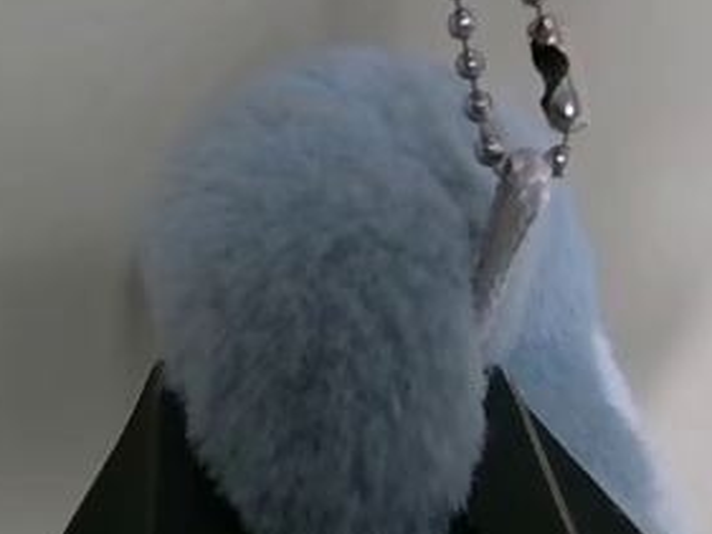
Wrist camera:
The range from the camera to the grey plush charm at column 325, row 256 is 7.1 centimeters.
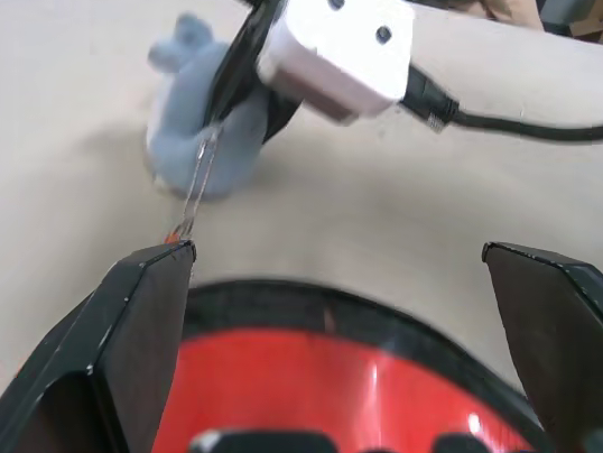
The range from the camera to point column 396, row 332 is 18.9 centimeters.
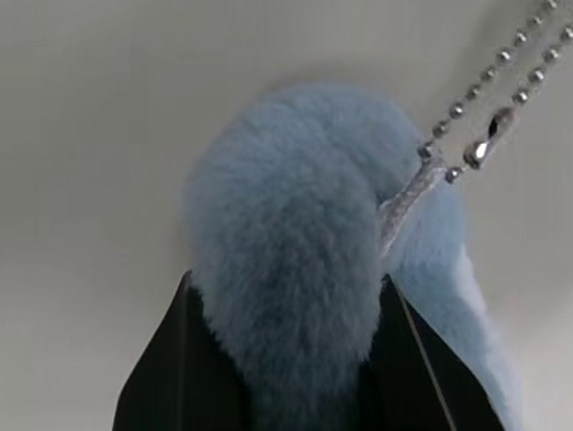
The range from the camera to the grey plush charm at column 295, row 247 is 6.8 centimeters.
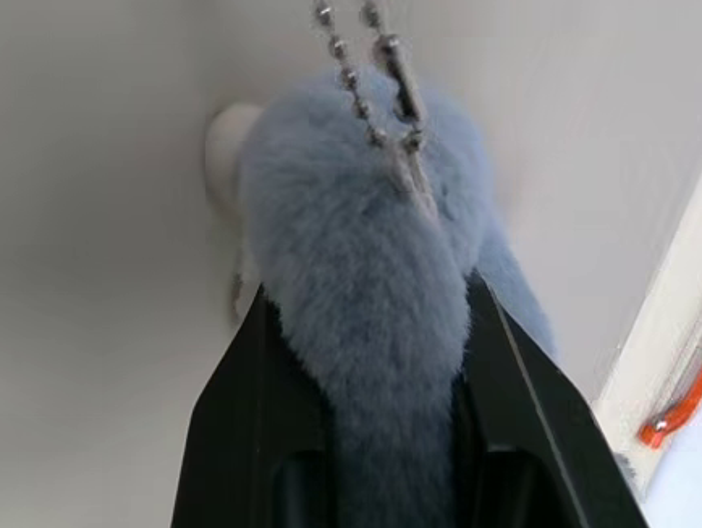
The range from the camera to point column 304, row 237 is 6.8 centimeters.
